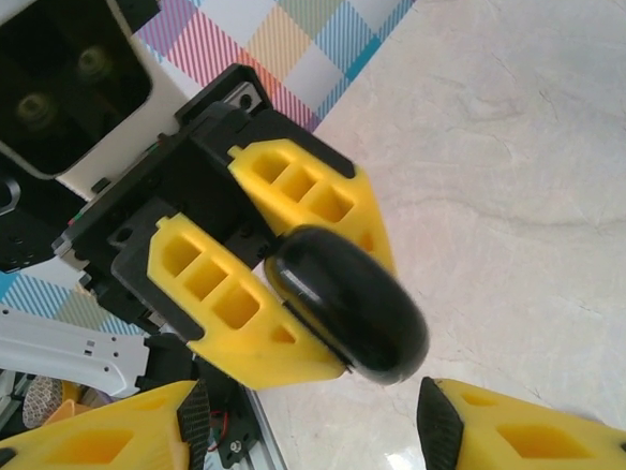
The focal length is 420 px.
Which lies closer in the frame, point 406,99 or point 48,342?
point 48,342

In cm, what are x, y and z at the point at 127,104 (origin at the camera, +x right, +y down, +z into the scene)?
(-5.3, -3.7, 11.9)

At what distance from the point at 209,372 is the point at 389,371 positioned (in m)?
0.497

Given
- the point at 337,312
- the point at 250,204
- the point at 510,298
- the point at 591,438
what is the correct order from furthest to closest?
the point at 510,298, the point at 250,204, the point at 337,312, the point at 591,438

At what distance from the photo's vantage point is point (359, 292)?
94 mm

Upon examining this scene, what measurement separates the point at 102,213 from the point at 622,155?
0.421 m

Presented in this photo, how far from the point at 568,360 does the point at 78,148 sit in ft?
1.201

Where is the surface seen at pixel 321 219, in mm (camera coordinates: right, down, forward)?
(2, -4, 123)

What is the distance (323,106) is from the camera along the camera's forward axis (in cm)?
78.8

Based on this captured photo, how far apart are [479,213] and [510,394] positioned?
0.183 m

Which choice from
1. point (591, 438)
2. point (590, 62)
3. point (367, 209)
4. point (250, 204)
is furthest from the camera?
point (590, 62)

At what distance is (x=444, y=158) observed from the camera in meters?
0.510

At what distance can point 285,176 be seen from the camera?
12.7cm

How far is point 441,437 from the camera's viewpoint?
78 millimetres

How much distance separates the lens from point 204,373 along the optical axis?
0.539 metres

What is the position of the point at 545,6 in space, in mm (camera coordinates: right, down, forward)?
(276, -271, 507)

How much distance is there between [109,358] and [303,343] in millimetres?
439

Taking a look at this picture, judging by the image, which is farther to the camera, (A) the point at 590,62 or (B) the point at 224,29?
(B) the point at 224,29

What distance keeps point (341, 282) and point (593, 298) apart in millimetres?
331

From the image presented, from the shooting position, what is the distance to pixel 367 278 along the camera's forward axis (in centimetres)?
9.6

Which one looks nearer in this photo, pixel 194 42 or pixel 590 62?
pixel 590 62

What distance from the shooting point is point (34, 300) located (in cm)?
71.2

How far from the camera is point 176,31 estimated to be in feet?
2.048
